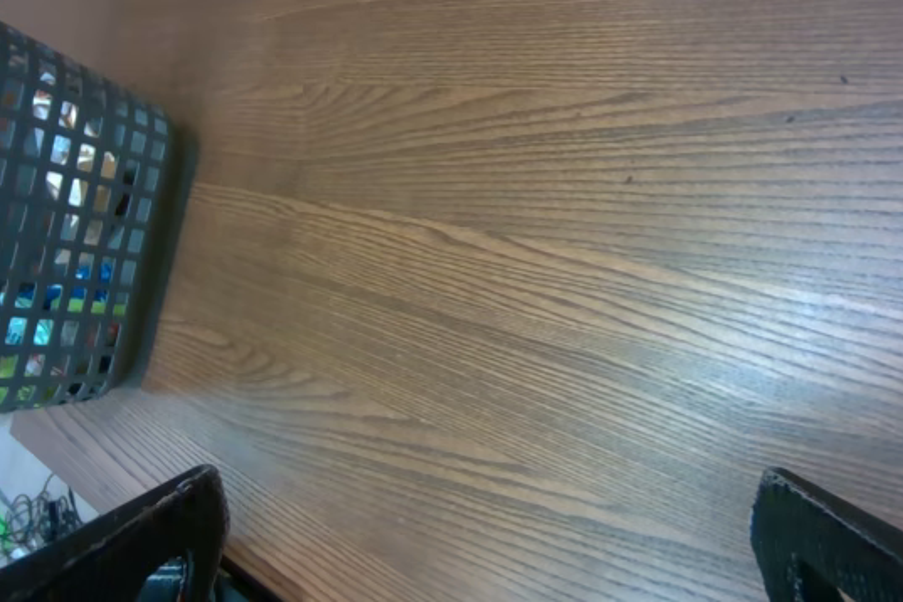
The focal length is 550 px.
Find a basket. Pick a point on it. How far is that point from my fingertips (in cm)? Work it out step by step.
Where the fingertips would meet: pixel (485, 497), depth ≈ 9.5 cm
Basket: pixel (63, 145), depth ≈ 53.3 cm
Forward = object depth − fingertip depth = 53.3 − 9.5 = 43.8 cm
Right of the fingertips ≈ -41.8 cm
Down from the fingertips ≈ -18.5 cm
Total distance = √(forward² + right² + down²) = √(43.8² + (-41.8)² + (-18.5)²) = 63.3 cm
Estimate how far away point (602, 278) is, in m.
0.390
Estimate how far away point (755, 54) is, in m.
0.358
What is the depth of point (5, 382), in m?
0.531
